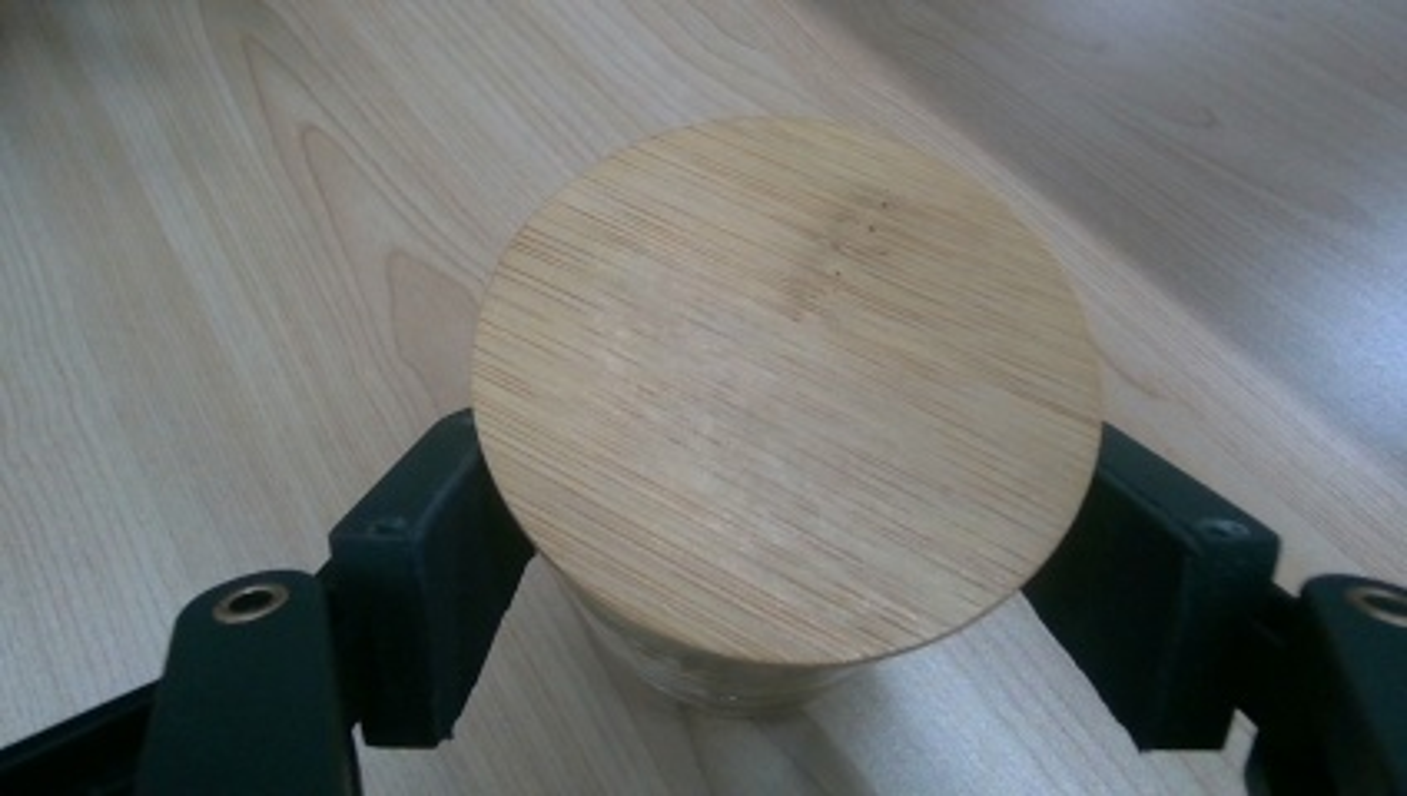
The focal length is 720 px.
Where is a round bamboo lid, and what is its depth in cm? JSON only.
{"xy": [778, 383], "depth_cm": 7.7}
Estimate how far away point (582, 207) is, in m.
0.087
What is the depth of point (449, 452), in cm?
8.2
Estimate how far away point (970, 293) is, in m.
0.082
